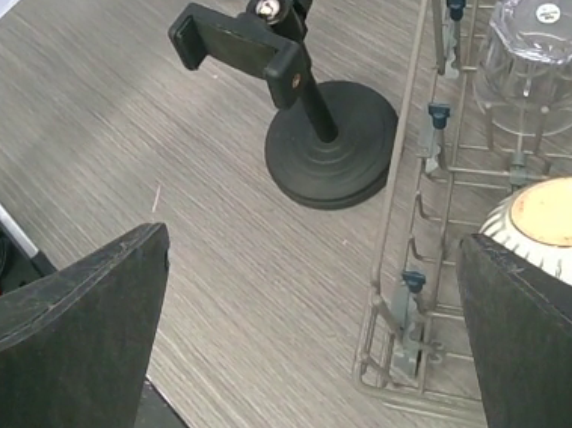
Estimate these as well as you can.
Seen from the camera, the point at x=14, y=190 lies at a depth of 0.558 metres.
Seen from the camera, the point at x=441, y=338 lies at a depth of 0.407 metres.
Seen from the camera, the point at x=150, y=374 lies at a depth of 0.458 metres.
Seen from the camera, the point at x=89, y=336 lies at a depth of 0.106 metres.
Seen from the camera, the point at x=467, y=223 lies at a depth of 0.430 metres.
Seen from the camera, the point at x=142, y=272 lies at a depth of 0.135 metres.
